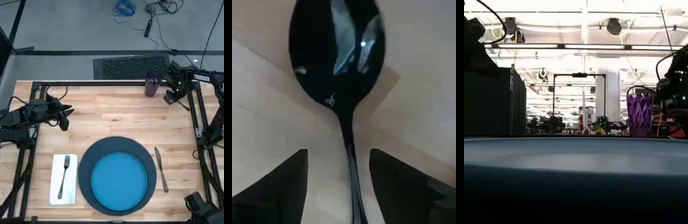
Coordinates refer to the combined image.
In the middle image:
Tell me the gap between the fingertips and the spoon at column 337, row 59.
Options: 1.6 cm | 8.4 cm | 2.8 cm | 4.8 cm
4.8 cm
